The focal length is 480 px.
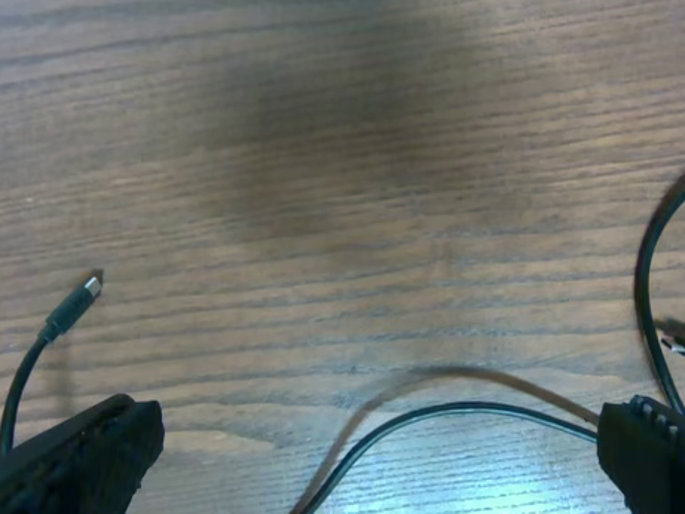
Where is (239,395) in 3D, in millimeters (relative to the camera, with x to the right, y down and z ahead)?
(-46, 64, 226)

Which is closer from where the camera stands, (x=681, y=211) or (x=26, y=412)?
(x=681, y=211)

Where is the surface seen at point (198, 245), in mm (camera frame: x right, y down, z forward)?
(-66, -5, 232)

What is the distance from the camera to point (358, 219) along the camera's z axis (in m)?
0.223

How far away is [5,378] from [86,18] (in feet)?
0.581

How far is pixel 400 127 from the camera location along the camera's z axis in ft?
0.730

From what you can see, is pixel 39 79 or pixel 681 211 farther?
pixel 39 79

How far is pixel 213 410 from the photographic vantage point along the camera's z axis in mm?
227

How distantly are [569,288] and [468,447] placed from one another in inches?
3.33

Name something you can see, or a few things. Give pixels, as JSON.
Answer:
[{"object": "cable strand", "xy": [455, 407]}]

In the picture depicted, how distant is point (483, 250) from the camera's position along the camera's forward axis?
215 millimetres

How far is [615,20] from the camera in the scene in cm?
21.2

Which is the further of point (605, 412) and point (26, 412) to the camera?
point (26, 412)

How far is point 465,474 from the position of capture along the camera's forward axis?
0.694ft

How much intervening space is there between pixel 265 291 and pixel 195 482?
93 millimetres

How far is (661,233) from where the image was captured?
0.206 m

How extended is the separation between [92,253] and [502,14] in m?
0.224

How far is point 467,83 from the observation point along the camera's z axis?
22.0cm
